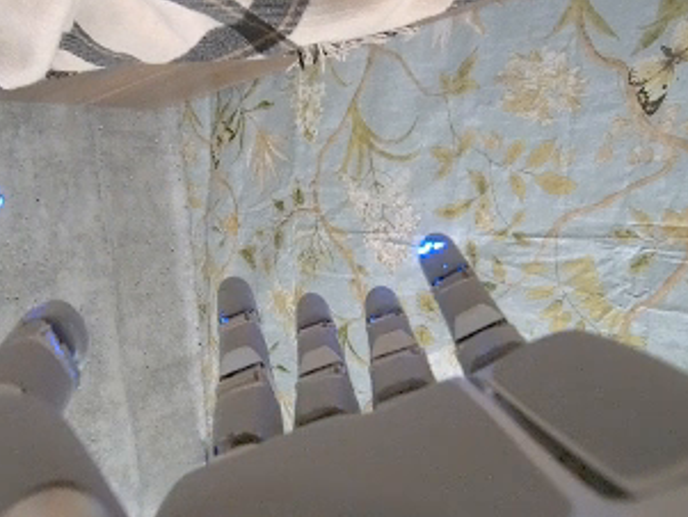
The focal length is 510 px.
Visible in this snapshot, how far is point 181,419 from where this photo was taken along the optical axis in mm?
1099

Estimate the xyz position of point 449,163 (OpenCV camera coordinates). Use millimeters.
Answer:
(127, -109, 693)

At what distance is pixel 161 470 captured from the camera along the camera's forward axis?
1055 mm

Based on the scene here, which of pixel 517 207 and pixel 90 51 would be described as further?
pixel 517 207

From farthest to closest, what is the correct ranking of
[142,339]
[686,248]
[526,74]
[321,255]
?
[142,339], [321,255], [526,74], [686,248]

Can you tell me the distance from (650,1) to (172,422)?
102.0 centimetres

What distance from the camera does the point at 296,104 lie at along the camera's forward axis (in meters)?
0.834

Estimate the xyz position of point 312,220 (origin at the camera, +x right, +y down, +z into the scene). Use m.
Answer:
(-0.058, -0.055, 0.844)

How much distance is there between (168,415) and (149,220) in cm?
39.9

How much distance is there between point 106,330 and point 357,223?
1.789ft

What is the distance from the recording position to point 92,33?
1.488 ft

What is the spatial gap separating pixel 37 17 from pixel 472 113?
1.620 ft

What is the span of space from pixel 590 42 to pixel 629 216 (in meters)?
0.169

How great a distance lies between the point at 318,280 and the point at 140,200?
43.0 centimetres

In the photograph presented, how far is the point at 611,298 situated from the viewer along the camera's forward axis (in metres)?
0.602

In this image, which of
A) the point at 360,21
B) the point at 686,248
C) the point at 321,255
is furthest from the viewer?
the point at 321,255

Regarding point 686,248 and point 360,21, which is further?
point 686,248

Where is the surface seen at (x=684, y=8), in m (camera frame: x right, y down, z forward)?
(0.305, -0.208, 0.544)

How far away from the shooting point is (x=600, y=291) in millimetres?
607

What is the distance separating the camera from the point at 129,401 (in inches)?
39.00

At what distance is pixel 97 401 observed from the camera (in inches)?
36.69

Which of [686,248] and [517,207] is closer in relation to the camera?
[686,248]

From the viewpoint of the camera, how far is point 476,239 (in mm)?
682
